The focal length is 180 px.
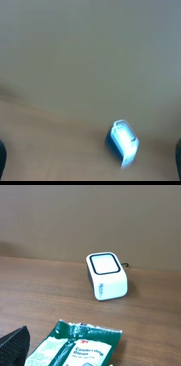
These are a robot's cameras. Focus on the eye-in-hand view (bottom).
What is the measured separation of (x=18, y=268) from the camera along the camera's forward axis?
2.231 ft

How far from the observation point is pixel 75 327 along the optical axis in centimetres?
36.5

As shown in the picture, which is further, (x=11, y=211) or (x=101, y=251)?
(x=11, y=211)

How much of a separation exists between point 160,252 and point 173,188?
201 millimetres

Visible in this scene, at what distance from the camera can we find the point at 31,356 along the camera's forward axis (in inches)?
12.10

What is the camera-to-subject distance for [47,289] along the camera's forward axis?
1.720 ft

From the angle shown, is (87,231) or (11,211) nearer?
(87,231)

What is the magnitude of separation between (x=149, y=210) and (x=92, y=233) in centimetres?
21.0

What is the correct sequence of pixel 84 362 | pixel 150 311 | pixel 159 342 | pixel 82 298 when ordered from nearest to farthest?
pixel 84 362
pixel 159 342
pixel 150 311
pixel 82 298

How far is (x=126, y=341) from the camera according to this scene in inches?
12.89

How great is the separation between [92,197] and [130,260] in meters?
0.249

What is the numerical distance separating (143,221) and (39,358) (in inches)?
18.59

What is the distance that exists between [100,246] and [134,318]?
33.6 centimetres

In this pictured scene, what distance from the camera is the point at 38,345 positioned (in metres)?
0.340

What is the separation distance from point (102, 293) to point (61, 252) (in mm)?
330

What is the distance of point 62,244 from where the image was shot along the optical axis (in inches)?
27.37

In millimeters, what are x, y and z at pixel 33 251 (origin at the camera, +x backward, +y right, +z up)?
(-761, -233, 99)

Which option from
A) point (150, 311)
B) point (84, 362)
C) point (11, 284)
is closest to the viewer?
point (84, 362)

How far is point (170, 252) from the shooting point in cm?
56.1

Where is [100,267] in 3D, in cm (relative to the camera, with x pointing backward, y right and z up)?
(-47.3, 2.7, 2.2)

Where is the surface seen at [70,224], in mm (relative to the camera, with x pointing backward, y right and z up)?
(-645, -68, 184)

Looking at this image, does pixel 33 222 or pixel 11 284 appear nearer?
pixel 11 284

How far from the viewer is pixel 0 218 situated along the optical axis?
29.24 inches
